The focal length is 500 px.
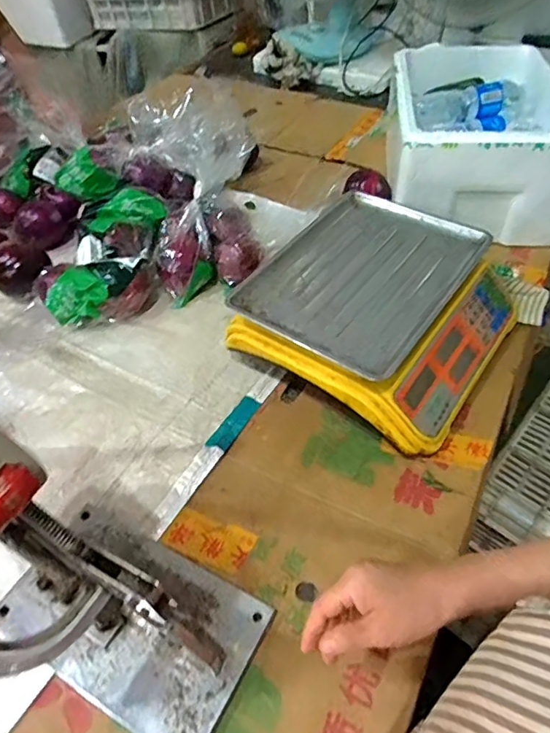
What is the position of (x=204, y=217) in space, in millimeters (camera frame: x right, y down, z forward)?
(-117, -247, 835)

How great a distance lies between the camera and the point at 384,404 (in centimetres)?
59.7

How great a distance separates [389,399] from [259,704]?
13.26 inches

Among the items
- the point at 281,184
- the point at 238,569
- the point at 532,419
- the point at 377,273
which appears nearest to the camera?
the point at 238,569

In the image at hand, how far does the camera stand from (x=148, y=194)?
0.83m

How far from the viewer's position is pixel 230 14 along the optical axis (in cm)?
131.4

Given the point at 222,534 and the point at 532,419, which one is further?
the point at 532,419

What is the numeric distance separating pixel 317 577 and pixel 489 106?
77.8cm

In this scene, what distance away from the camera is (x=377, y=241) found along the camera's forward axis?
2.348 ft

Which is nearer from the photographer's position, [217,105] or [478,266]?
[478,266]

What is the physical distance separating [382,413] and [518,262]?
406 mm

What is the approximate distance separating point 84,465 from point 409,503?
1.321ft

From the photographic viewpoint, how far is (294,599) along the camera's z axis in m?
0.53

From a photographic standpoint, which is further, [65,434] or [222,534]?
[65,434]

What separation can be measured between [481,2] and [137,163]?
0.70 metres

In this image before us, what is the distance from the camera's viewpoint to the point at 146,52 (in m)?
1.41

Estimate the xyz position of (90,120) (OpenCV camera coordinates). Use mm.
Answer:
(-594, -793, 1625)

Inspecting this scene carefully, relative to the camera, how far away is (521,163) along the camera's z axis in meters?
0.73

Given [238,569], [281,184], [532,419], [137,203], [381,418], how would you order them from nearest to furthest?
[238,569] < [381,418] < [137,203] < [532,419] < [281,184]

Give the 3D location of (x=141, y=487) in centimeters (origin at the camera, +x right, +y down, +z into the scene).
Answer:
(-16.3, 14.9, 61.6)

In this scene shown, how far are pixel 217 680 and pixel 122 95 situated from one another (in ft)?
5.21

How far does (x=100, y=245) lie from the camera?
2.577 feet

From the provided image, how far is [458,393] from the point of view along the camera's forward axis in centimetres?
64.5
